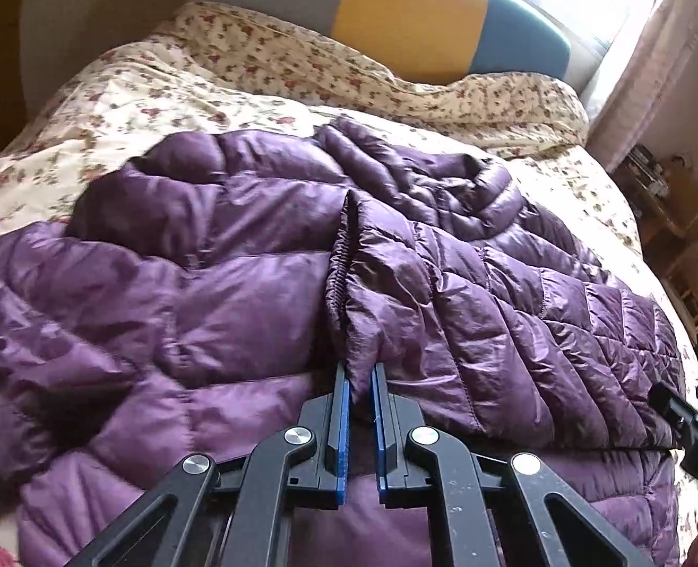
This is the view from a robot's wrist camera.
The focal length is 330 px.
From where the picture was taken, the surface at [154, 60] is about 405 millimeters away.
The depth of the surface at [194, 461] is 65 millimeters.
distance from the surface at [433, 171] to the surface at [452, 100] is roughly 580 millimeters
